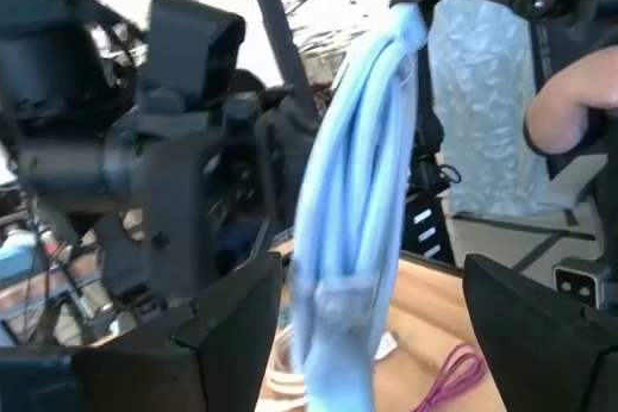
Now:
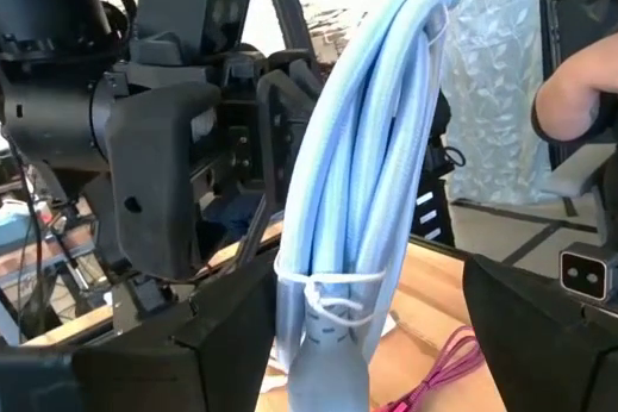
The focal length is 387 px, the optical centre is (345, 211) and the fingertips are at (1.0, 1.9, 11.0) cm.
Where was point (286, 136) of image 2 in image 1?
[283, 169]
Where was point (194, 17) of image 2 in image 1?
[195, 70]
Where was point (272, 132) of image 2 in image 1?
[270, 166]
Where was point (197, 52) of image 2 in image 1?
[198, 101]
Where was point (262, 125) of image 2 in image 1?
[262, 161]
